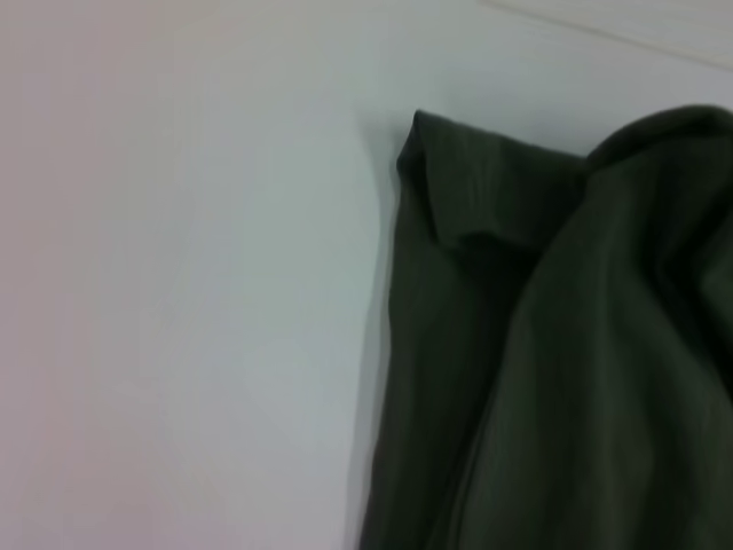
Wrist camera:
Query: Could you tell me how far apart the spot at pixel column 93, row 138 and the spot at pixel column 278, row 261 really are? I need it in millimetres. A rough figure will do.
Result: Around 69 mm.
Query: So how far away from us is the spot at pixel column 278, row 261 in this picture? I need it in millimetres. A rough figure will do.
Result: Around 222 mm.
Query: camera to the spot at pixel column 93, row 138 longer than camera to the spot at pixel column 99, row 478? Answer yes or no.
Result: Yes.
